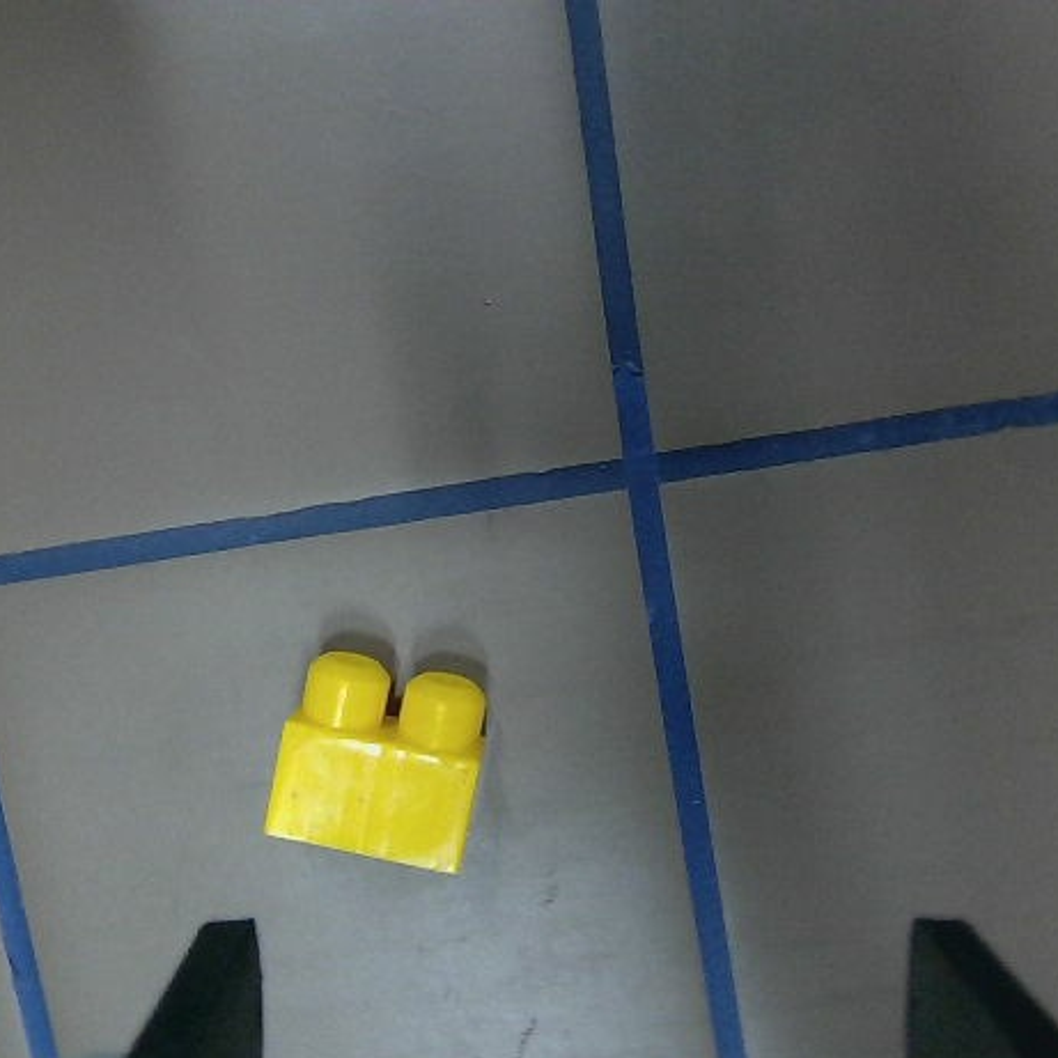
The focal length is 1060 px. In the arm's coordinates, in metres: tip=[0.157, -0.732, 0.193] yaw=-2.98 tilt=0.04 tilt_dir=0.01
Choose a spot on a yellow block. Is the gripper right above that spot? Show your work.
Yellow block: at (377, 783)
Going straight down, the gripper lands at: (570, 672)
Gap right in the image: about -0.061 m
Gap up in the image: about -0.031 m
Image right, in the arm's axes = (cos(yaw), sin(yaw)) = (cos(-2.98), sin(-2.98)) = (-0.987, -0.161)
Image up, in the arm's axes = (-sin(yaw), cos(yaw)) = (0.161, -0.987)
Move = gap right * image right + gap up * image up = -0.061 * (-0.987, -0.161) + (-0.031) * (0.161, -0.987) = (0.055, 0.040) m
Target = tip + move = (0.157, -0.732) + (0.055, 0.040) = (0.212, -0.692) m
Distance to move = sqrt(0.055^2 + 0.040^2) = 0.068 m
Lined up (within 0.02 m)? 0.068 >= 0.02, so no
